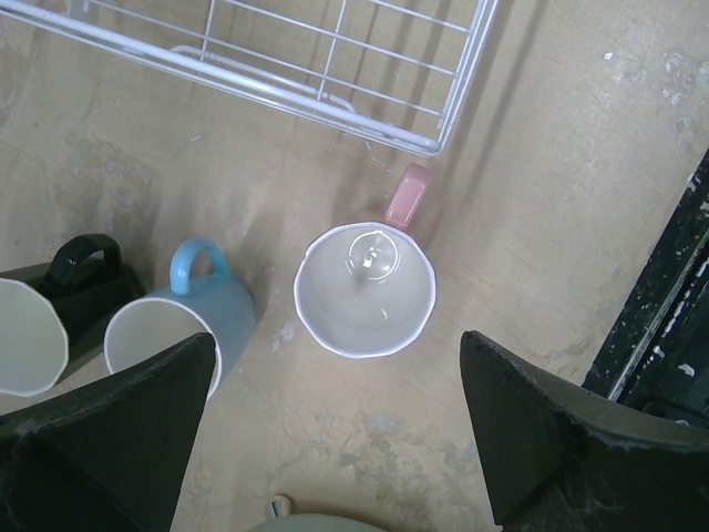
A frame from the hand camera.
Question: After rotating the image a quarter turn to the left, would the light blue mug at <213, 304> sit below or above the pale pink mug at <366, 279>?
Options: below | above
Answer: below

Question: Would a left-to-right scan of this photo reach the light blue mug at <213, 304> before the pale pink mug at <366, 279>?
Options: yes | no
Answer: yes

